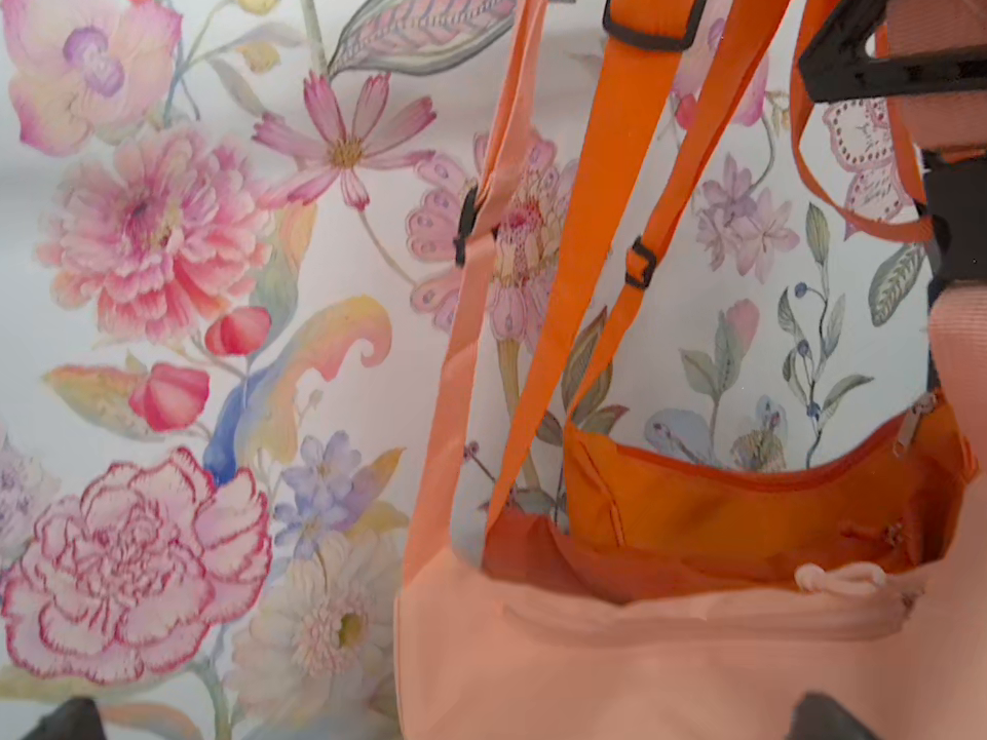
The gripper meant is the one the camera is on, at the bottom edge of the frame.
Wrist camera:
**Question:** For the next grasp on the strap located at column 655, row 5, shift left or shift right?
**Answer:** Right, I think.

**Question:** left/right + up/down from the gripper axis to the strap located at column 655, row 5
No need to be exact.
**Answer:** Move 8cm right and 8cm up.

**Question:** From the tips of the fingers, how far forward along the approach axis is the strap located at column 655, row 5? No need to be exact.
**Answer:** Estimated 24cm.

